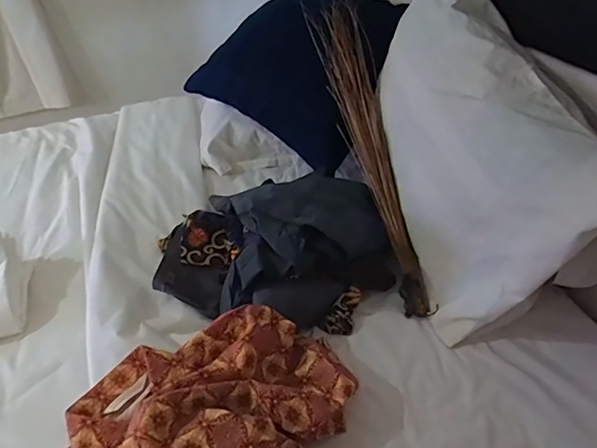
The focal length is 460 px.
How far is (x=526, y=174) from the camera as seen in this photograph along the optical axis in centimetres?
58.3

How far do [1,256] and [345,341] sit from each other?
0.615m

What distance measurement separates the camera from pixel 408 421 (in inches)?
24.17

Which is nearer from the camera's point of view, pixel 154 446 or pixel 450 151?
pixel 154 446

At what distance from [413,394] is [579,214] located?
31.3 centimetres

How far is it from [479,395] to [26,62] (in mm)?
2227

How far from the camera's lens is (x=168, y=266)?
0.781m

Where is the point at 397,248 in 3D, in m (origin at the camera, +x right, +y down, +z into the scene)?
(0.167, 0.041, 0.784)

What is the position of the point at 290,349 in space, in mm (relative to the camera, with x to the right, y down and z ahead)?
(-12, 186, 680)

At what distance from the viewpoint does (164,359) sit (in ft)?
2.018

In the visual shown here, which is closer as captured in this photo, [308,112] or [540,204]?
[540,204]

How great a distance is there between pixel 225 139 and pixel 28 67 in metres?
1.485

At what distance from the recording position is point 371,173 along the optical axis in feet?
2.788

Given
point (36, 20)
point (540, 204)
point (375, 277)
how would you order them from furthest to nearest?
point (36, 20) > point (375, 277) > point (540, 204)

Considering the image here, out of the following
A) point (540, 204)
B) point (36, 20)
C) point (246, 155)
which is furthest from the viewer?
point (36, 20)

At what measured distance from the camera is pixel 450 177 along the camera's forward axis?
26.06 inches

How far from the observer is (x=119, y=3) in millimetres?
2049

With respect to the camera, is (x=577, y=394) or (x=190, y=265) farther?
(x=190, y=265)

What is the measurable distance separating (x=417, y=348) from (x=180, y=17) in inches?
78.84

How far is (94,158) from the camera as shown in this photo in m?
1.124

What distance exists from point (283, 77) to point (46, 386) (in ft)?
2.344

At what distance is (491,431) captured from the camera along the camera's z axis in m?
0.594

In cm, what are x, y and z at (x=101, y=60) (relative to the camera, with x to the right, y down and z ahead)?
(-90.6, -74.9, 210.8)
